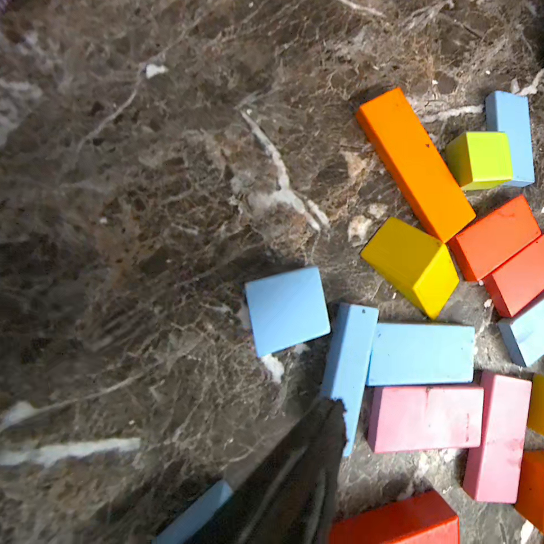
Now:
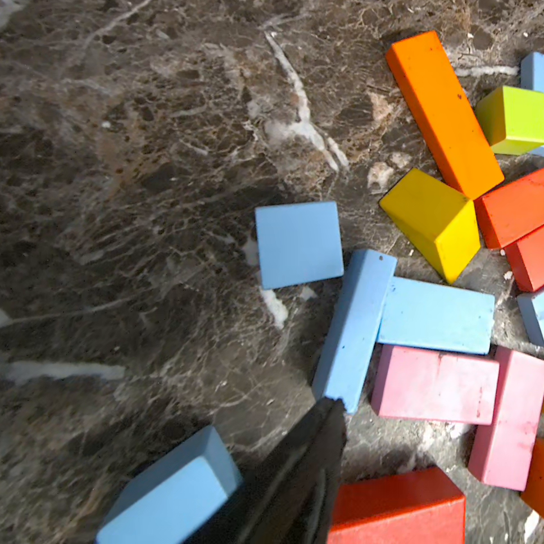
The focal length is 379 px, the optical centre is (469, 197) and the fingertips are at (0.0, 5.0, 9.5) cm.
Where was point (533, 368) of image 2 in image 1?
[515, 389]
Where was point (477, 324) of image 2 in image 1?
[460, 355]
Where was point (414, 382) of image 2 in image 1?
[405, 417]
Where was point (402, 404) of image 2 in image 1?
[395, 439]
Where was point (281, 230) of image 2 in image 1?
[268, 297]
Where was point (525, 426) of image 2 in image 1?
[512, 444]
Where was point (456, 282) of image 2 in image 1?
[439, 317]
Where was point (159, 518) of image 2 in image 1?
out of view
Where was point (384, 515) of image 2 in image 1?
[388, 540]
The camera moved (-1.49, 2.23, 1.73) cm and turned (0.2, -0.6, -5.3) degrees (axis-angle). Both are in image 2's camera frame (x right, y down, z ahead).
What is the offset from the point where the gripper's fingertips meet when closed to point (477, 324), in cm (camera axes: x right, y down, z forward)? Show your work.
In image 1: (460, 355)
Lens distortion: small, but non-square pixels can throw off triangulation
Depth ≈ 19.4 cm
Right of the camera ≈ 0.4 cm
Down from the camera ≈ 6.1 cm
From the fingertips = (right, down, depth) - fingertips = (0.4, 6.1, 19.4) - (0.0, 5.0, 9.5) = (0.4, 1.1, 9.9) cm
Would the fingertips close on that exact spot? no
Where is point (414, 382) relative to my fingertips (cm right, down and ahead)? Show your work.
In image 1: (405, 417)
Lens distortion: small, but non-square pixels can throw off triangulation
Depth ≈ 17.5 cm
Right of the camera ≈ -2.5 cm
Down from the camera ≈ 8.0 cm
From the fingertips = (right, down, depth) - fingertips = (-2.5, 8.0, 17.5) - (0.0, 5.0, 9.5) = (-2.5, 3.0, 8.0) cm
Would the fingertips close on that exact spot? no
